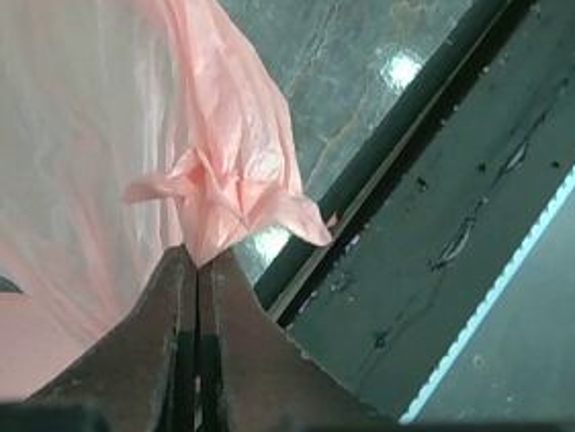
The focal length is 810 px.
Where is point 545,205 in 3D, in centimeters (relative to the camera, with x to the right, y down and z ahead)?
(16.9, -0.8, 55.0)

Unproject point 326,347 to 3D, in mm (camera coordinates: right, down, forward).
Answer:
(21, 72, 456)

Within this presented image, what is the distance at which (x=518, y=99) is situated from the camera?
0.511 metres

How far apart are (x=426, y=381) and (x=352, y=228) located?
0.400 feet

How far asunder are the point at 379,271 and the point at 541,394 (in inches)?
7.98

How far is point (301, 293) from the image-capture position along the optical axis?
445mm

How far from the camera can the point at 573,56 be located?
1.752ft

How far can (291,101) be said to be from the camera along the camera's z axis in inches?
15.98

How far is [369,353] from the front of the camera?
0.477 metres

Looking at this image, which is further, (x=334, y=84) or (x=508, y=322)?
(x=508, y=322)

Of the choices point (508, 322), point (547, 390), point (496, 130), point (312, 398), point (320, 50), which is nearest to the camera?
point (312, 398)

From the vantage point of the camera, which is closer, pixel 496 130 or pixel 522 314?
pixel 496 130

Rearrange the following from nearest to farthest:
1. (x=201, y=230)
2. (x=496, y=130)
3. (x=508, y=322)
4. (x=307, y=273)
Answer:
(x=201, y=230) < (x=307, y=273) < (x=496, y=130) < (x=508, y=322)

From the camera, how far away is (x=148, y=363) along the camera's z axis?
9.0cm

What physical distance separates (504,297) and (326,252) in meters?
0.154

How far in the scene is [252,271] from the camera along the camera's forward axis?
0.416m

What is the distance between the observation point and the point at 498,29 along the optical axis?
1.651 feet

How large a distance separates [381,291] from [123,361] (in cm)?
39.1

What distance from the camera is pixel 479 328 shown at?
53.6 centimetres

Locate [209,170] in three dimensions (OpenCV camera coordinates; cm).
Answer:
(-1.4, -0.8, 14.2)

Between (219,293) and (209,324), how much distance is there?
11 millimetres

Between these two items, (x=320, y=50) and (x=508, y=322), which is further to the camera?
(x=508, y=322)

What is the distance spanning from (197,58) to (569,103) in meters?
0.445
